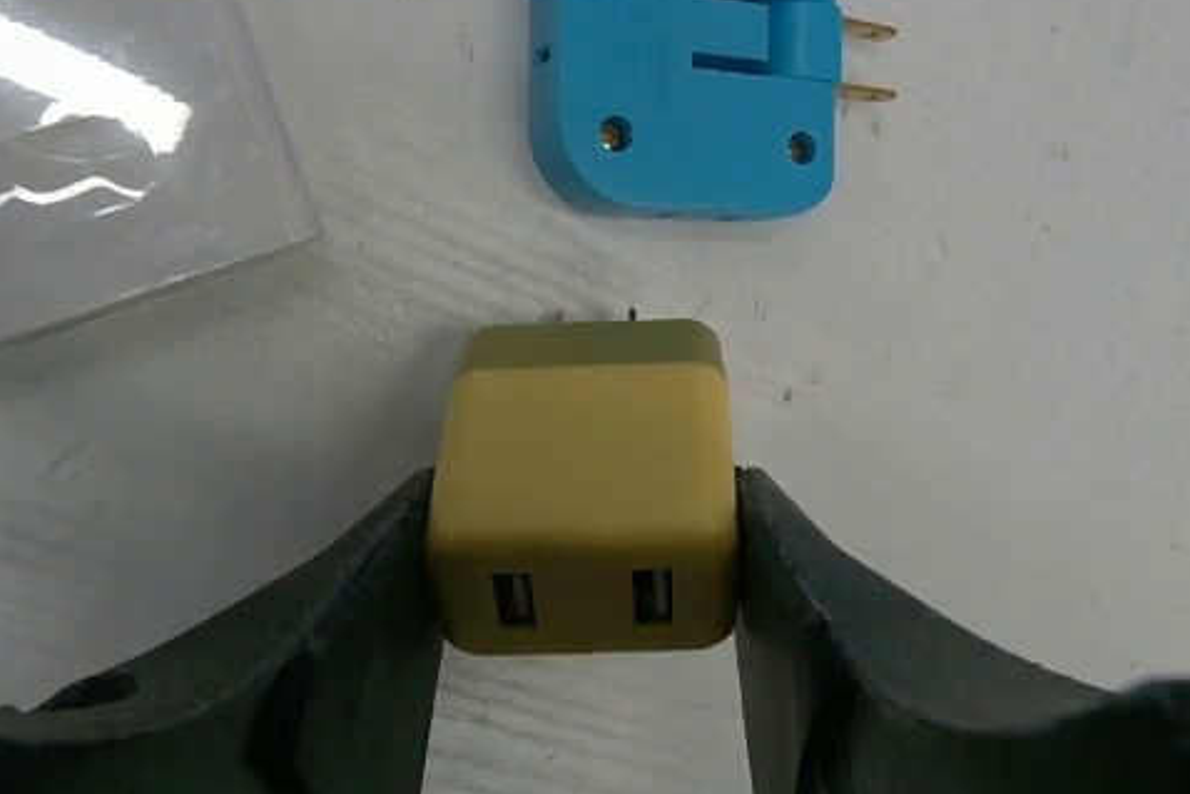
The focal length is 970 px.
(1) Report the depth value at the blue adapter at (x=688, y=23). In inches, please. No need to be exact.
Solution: Its depth is about 6 inches.
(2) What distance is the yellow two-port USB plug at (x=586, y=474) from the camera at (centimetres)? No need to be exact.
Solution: Somewhere near 13 centimetres.
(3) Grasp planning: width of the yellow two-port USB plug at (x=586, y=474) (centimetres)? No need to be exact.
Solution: Maybe 4 centimetres.
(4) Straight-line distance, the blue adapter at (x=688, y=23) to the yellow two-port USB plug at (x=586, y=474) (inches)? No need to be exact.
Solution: ~3 inches
